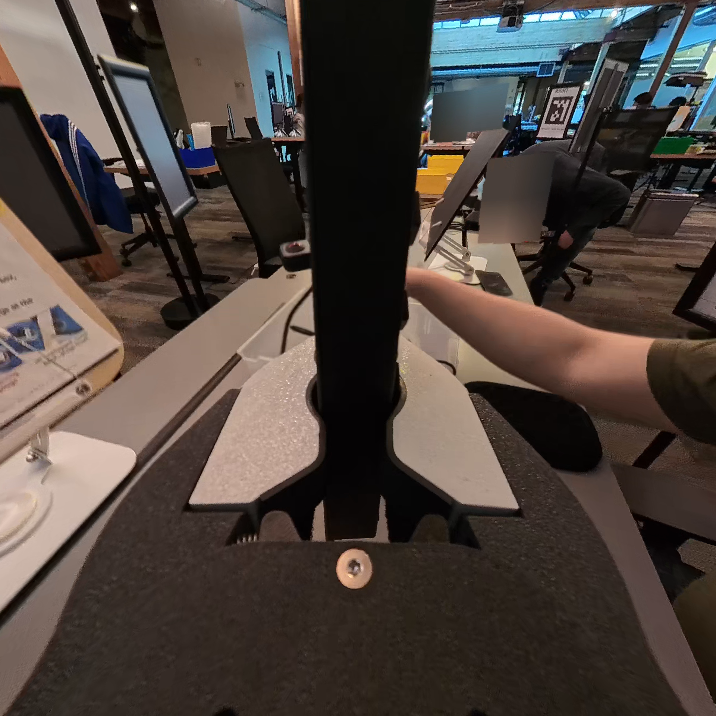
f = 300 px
the depth at the grey desk at (162,383)?
511 mm
From the camera, how far is the point at (331,583)?
48 mm
the point at (713,390) further from lens than the point at (247,432)
Yes or no?
yes
Which is nearest the camera out of the point at (704,212) and the point at (558,340)?
the point at (558,340)
How far is the point at (704,212) to the grey desk at (162,383)?
6183 mm
Give the depth of the point at (592,35) relative to the camera.
4901 mm
What's the straight distance from the point at (331,583) over to the point at (592,35)?
8147 mm
Estimate the camera's range to the point at (713,85).
4409 mm
